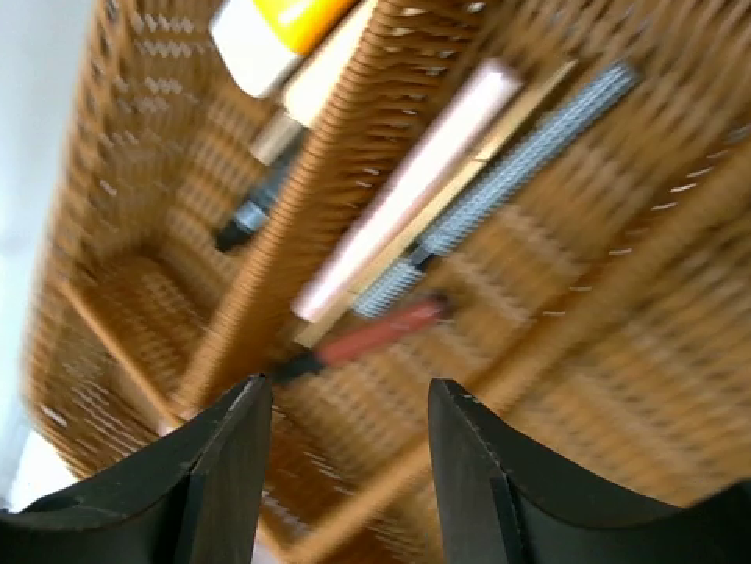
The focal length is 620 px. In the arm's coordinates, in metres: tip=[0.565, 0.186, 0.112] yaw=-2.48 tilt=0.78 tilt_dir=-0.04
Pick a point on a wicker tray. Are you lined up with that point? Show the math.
Wicker tray: pixel (653, 319)
Where the gripper would land if lowered straight down: (510, 282)
Gap right in the picture ~ 0.048 m
Gap up in the picture ~ -0.002 m
Picture right, in the arm's axes = (cos(yaw), sin(yaw)) = (cos(-2.48), sin(-2.48)) = (-0.789, -0.614)
Picture up, in the arm's axes = (-sin(yaw), cos(yaw)) = (0.614, -0.789)
Move = gap right * picture right + gap up * picture up = 0.048 * (-0.789, -0.614) + (-0.002) * (0.614, -0.789) = (-0.039, -0.028) m
Target = tip + move = (0.565, 0.186) + (-0.039, -0.028) = (0.526, 0.158) m
Length of the move = sqrt((-0.039)**2 + (-0.028)**2) = 0.048 m
Lined up (within 0.02 m)? 0.048 >= 0.02, so no
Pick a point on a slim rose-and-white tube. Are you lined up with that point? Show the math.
Slim rose-and-white tube: pixel (417, 178)
Where the gripper would land if lowered straight down: (510, 282)
Gap right in the picture ~ -0.027 m
Gap up in the picture ~ 0.037 m
Picture right, in the arm's axes = (cos(yaw), sin(yaw)) = (cos(-2.48), sin(-2.48)) = (-0.789, -0.614)
Picture up, in the arm's axes = (-sin(yaw), cos(yaw)) = (0.614, -0.789)
Move = gap right * picture right + gap up * picture up = -0.027 * (-0.789, -0.614) + 0.037 * (0.614, -0.789) = (0.044, -0.013) m
Target = tip + move = (0.565, 0.186) + (0.044, -0.013) = (0.609, 0.173) m
Length of the move = sqrt(0.044**2 + (-0.013)**2) = 0.046 m
Lined up (within 0.02 m)? 0.046 >= 0.02, so no
